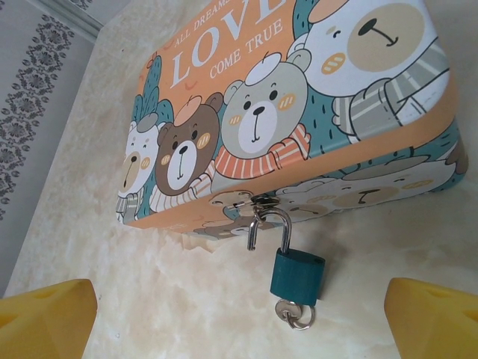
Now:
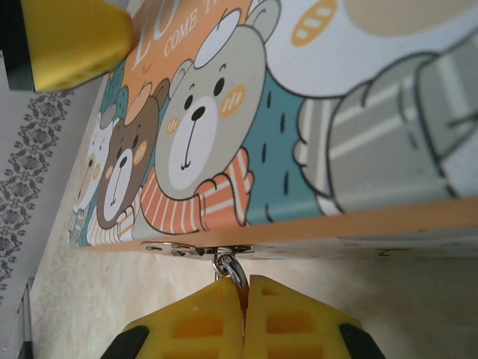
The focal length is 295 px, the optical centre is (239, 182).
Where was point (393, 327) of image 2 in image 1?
[365, 262]
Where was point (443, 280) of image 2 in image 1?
[389, 225]
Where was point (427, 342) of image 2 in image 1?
[386, 265]
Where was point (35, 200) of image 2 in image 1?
out of view
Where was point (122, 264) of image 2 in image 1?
[119, 287]
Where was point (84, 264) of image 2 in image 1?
hidden
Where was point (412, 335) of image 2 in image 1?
[377, 263]
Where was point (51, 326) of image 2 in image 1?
out of view
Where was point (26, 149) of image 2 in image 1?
out of view
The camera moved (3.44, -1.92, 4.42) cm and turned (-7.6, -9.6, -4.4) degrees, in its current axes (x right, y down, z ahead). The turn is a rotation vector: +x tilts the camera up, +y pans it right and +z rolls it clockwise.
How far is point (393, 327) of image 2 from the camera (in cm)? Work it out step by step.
Match in image 1: (365, 262)
Lens distortion: small
Without the rotation = (365, 262) rotated by (7.6, 9.6, 4.4) degrees = (418, 238)
Parallax in y = 238 − 327 = -89 px
Pixels from centre = 238 − 182 = 56 px
Depth = (focal length × move down − pixels from centre × move ahead) / parallax = (295 × (-1.92) − 56 × 4.42) / (-89) = (-566.4 − 247.52) / (-89) = -813.92 / (-89) = 9.1 cm
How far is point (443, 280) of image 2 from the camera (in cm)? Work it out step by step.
Match in image 1: (389, 225)
Lens distortion: small
Without the rotation = (389, 225) rotated by (7.6, 9.6, 4.4) degrees = (452, 202)
Parallax in y = 202 − 280 = -78 px
Pixels from centre = 202 − 182 = 20 px
Depth = (focal length × move down − pixels from centre × move ahead) / parallax = (295 × (-1.92) − 20 × 4.42) / (-78) = (-566.4 − 88.4) / (-78) = -654.8 / (-78) = 8.4 cm
